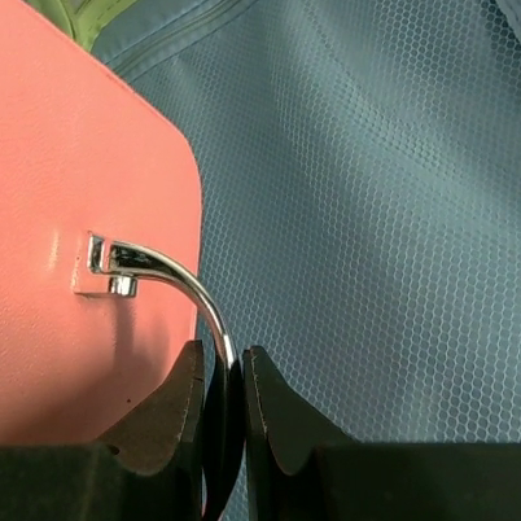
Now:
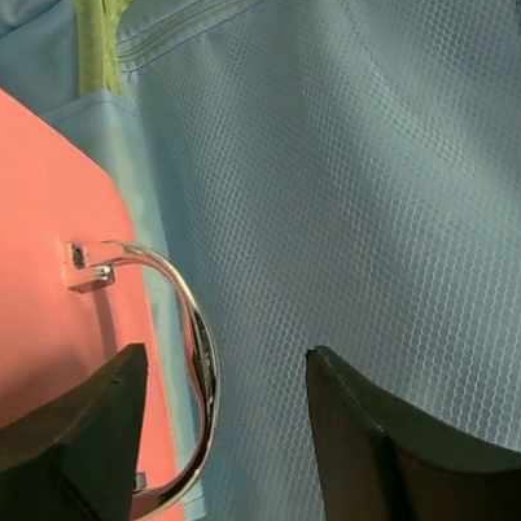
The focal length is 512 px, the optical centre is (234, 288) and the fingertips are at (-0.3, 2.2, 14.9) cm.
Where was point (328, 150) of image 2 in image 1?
[305, 163]
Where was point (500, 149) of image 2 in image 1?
[478, 151]
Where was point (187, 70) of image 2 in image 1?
[160, 93]
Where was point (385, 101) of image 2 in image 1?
[359, 111]
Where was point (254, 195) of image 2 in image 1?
[234, 212]
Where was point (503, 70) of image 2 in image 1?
[475, 72]
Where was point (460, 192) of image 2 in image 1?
[440, 196]
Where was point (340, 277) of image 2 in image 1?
[325, 291]
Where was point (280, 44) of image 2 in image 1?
[251, 61]
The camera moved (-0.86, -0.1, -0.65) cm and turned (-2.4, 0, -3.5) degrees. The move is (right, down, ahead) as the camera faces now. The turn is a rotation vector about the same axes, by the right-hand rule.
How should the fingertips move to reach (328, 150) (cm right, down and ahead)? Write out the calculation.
Match in image 1: (305, 163)
Lens distortion: small
Without the rotation = (305, 163) rotated by (2.4, 0, 3.5) degrees = (314, 145)
Disparity in x = 314 - 328 = -14 px
Pixels from centre = 314 - 234 = 80 px
Depth = (focal length × move right - pixels from centre × move ahead) / disparity = (512 × (-0.86) - 80 × (-0.65)) / (-14) = (-440.32 - (-52)) / (-14) = -388.32 / (-14) = 27.7 cm
Right of the camera = (x - centre x) × depth / focal length = (328 - 234) × 27.7 / 512 = 5.1 cm
Down from the camera = (y - centre y) × depth / focal length = (150 - 288) × 27.7 / 512 = -7.5 cm
From the fingertips = (right, down, depth) - fingertips = (5.1, -7.5, 27.7) - (-0.3, 2.2, 14.9) = (5.4, -9.7, 12.8) cm
Would the fingertips close on that exact spot? no
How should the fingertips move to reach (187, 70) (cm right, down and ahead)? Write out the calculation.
Match in image 1: (160, 93)
Lens distortion: small
Without the rotation = (160, 93) rotated by (2.4, 0, 3.5) degrees = (172, 64)
Disparity in x = 172 - 187 = -15 px
Pixels from centre = 172 - 234 = -62 px
Depth = (focal length × move right - pixels from centre × move ahead) / disparity = (512 × (-0.86) - (-62) × (-0.65)) / (-15) = (-440.32 - 40.3) / (-15) = -480.62 / (-15) = 32.0 cm
Right of the camera = (x - centre x) × depth / focal length = (187 - 234) × 32.0 / 512 = -2.9 cm
Down from the camera = (y - centre y) × depth / focal length = (70 - 288) × 32.0 / 512 = -13.6 cm
From the fingertips = (right, down, depth) - fingertips = (-2.9, -13.6, 32.0) - (-0.3, 2.2, 14.9) = (-2.6, -15.8, 17.1) cm
Would the fingertips close on that exact spot? no
